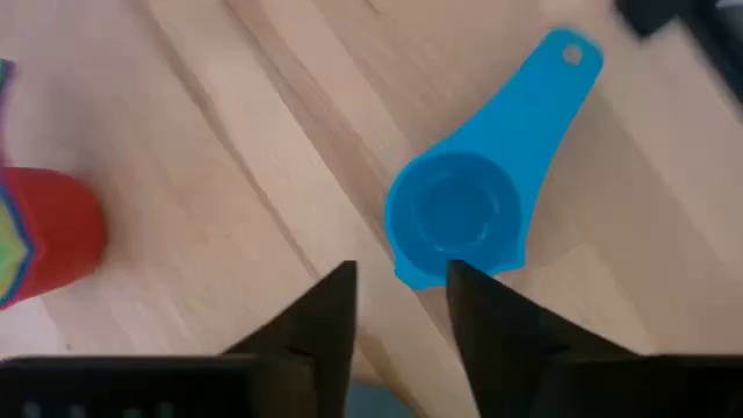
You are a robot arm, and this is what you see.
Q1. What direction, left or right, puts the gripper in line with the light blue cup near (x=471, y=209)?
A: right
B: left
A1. A

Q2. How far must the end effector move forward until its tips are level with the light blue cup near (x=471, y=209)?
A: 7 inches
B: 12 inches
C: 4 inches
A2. C

